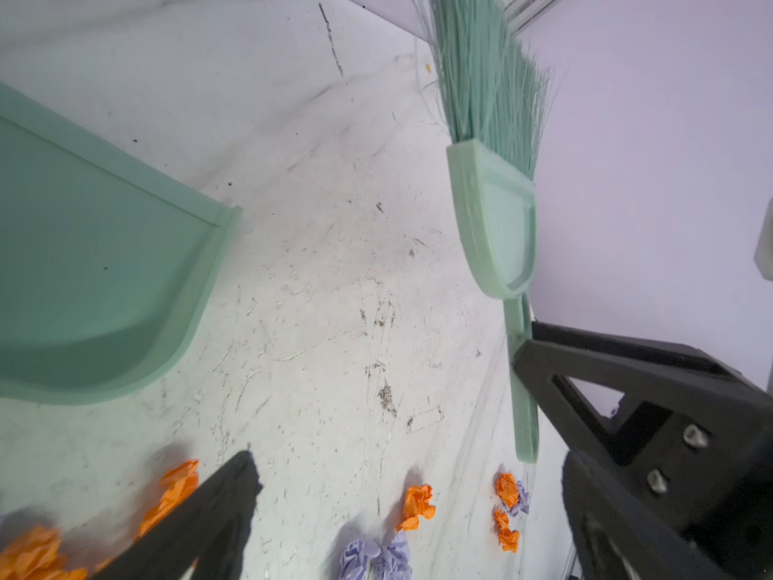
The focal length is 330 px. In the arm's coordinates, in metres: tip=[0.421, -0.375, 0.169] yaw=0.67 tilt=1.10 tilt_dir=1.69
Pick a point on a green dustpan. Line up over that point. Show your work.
Green dustpan: pixel (73, 262)
Spot straight below the gripper: (227, 455)
Offset right in the picture ≈ -0.087 m
Offset up in the picture ≈ 0.083 m
Picture right, in the arm's axes = (cos(yaw), sin(yaw)) = (cos(0.67), sin(0.67)) = (0.784, 0.621)
Picture up, in the arm's axes = (-sin(yaw), cos(yaw)) = (-0.621, 0.784)
Move = offset right · picture right + offset up · picture up = -0.087 · (0.784, 0.621) + 0.083 · (-0.621, 0.784) = (-0.120, 0.011) m
New position = tip + move = (0.421, -0.375) + (-0.120, 0.011) = (0.301, -0.364) m
Length of the move = √((-0.120)² + 0.011²) = 0.121 m
Lined up before moving (within 0.02 m)? 0.121 ≥ 0.02, so no
